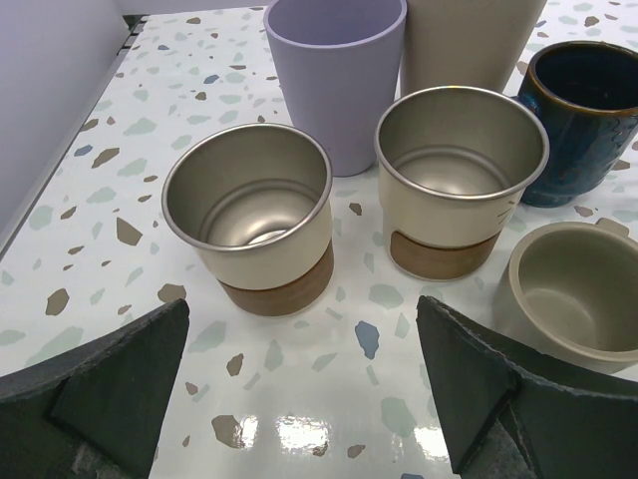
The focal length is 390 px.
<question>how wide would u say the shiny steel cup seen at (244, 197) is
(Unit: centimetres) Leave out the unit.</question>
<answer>7.2</answer>
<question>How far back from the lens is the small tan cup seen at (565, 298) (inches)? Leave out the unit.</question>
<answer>8.1</answer>
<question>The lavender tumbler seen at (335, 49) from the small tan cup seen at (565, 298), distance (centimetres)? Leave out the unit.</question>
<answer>17.5</answer>
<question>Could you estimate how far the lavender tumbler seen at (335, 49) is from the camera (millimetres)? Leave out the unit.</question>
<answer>189</answer>
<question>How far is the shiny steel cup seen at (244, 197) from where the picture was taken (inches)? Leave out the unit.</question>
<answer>9.0</answer>
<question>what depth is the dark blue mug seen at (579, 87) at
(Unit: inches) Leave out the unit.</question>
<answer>8.9</answer>
